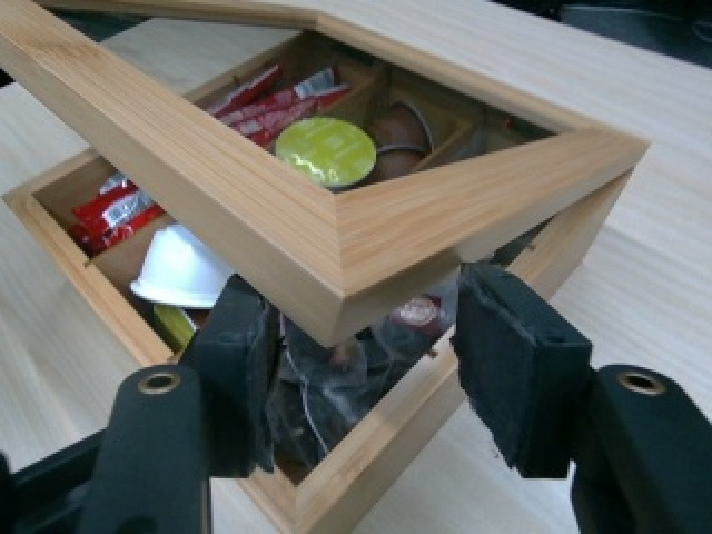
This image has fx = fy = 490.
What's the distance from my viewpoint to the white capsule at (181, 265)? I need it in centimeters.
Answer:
20.9 centimetres
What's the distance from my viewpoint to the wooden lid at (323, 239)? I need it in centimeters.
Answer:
8.8 centimetres
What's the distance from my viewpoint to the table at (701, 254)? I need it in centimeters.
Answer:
30.5 centimetres
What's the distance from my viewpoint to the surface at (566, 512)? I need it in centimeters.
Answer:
21.6 centimetres
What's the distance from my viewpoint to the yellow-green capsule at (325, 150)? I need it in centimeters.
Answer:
25.4 centimetres
